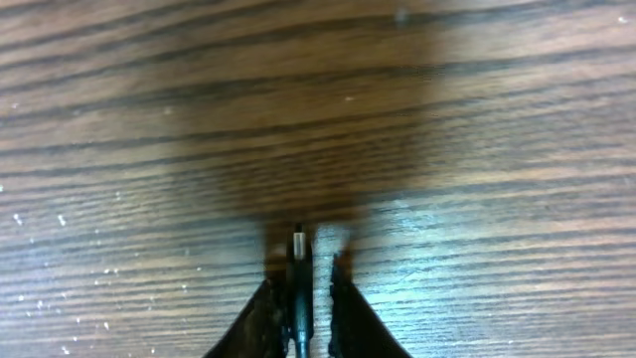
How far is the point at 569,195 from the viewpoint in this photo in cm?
7.9

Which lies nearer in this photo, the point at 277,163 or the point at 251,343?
the point at 251,343

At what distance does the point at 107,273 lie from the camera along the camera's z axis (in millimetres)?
99

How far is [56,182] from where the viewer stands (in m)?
0.09

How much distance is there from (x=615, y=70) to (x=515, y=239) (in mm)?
44

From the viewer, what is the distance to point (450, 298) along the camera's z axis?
0.10 meters

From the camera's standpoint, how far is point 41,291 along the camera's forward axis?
10.4 cm

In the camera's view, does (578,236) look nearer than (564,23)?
No

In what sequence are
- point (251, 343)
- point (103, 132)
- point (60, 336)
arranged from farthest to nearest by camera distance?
point (60, 336), point (103, 132), point (251, 343)

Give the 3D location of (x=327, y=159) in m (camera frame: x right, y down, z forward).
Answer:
(0.003, -0.004, 0.078)

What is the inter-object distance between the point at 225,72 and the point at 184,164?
0.085ft

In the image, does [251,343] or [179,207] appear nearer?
[251,343]

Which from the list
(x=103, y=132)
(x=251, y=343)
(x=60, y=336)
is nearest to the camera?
(x=251, y=343)

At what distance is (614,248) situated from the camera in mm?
86

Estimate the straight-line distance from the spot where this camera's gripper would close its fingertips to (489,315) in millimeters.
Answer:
54

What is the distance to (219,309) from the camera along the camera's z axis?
10.3 centimetres

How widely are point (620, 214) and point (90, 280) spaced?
15.1 centimetres

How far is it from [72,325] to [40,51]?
9.2cm

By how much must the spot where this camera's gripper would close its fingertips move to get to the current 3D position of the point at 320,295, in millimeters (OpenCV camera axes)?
(2, 1, 3)

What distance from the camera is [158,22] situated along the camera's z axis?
0.07m

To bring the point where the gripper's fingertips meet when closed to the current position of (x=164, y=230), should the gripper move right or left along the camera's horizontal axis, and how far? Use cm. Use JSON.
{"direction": "left", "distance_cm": 4.2}

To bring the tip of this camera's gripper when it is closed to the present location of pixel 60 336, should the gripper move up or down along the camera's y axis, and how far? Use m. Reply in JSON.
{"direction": "down", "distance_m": 0.022}

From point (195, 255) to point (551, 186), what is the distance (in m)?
0.10

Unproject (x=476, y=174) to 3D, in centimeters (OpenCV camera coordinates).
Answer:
(3.9, -0.1, 7.8)

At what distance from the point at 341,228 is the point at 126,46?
2.59 inches

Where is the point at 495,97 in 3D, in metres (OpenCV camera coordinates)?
(0.039, -0.017, 0.070)

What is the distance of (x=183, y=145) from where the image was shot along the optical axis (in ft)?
0.26
